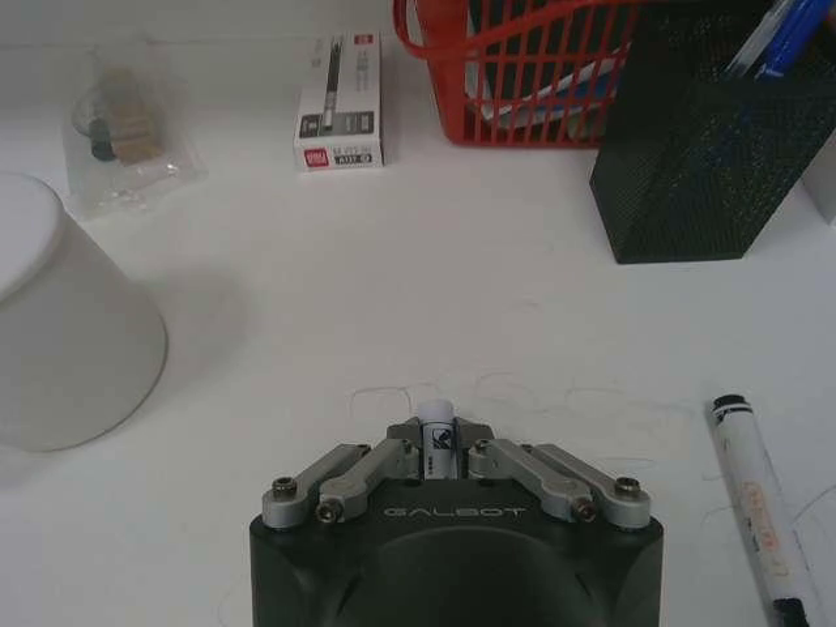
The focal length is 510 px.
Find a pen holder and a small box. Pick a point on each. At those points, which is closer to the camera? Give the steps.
Pen holder: at (706, 144), depth ≈ 22.3 cm
Small box: at (340, 105), depth ≈ 35.2 cm
Comparison: 22.3 < 35.2
Closer: pen holder
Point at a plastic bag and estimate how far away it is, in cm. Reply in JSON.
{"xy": [124, 131], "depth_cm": 36.3}
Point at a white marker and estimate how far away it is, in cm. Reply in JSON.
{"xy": [754, 507], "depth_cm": 20.2}
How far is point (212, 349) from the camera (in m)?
0.269
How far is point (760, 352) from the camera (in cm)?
25.3
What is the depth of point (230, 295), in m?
0.289
